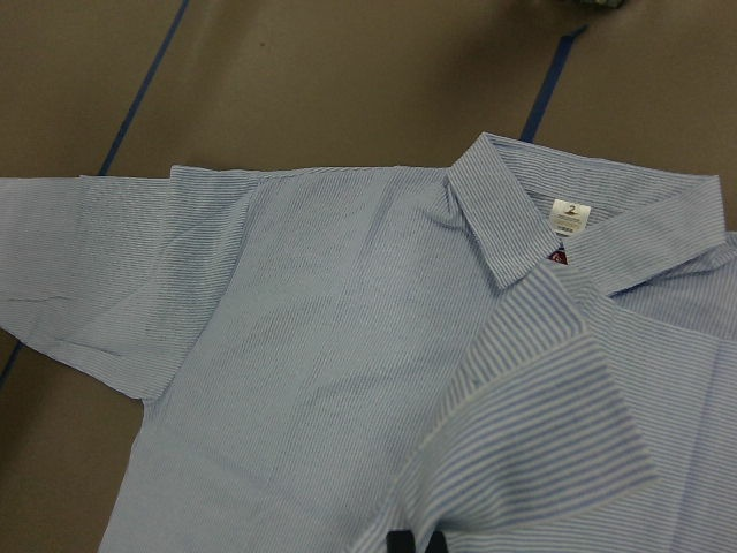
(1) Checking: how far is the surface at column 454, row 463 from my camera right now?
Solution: roughly 158 mm
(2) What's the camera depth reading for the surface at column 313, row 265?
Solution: roughly 443 mm
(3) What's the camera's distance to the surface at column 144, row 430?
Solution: roughly 457 mm
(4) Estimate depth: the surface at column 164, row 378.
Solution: roughly 462 mm
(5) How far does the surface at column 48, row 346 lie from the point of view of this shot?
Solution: roughly 517 mm
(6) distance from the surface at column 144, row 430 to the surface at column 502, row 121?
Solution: roughly 394 mm
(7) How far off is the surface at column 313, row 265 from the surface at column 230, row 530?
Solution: roughly 216 mm
